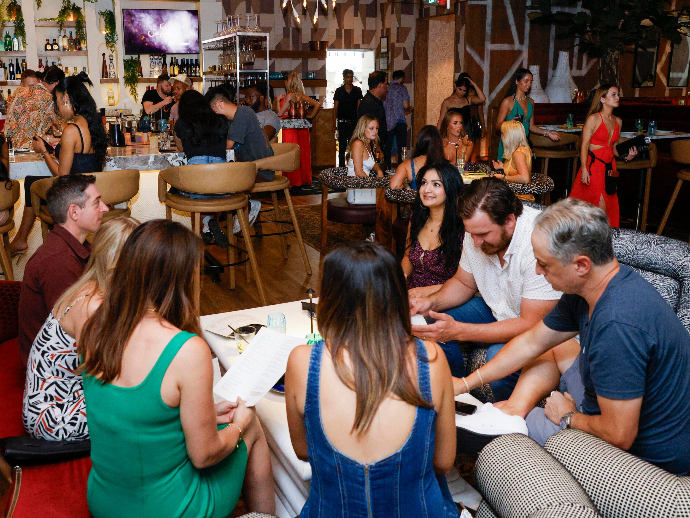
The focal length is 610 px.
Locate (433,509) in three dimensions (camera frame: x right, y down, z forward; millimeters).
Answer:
(201, 566, 1398)

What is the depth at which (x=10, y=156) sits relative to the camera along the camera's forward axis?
15.3 feet

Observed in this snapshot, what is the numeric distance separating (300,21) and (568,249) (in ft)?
34.6

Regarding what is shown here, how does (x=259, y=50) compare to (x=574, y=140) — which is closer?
(x=574, y=140)

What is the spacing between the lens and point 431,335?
236 cm

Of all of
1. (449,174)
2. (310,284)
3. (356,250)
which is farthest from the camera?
(310,284)

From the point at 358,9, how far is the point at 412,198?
343 inches

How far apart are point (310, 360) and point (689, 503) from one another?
2.87 feet

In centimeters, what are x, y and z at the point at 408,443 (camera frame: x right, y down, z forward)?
(14, 40, 133)

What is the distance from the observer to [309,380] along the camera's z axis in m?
1.38

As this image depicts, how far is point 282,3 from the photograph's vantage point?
1103 centimetres

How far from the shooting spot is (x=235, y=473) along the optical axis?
1.79 metres

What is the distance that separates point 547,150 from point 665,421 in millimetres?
5885

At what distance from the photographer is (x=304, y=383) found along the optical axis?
54.7 inches

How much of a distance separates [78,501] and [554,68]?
10.2m

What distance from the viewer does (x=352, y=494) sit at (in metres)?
1.36

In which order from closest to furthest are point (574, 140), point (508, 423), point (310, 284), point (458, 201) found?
point (508, 423), point (458, 201), point (310, 284), point (574, 140)

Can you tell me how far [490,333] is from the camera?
2477mm

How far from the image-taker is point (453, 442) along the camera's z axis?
1492mm

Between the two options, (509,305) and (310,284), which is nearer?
(509,305)

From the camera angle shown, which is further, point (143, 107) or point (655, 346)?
point (143, 107)

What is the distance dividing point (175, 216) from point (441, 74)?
6330mm

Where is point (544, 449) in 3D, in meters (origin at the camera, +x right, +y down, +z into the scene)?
(0.53, 0.51, 1.65)
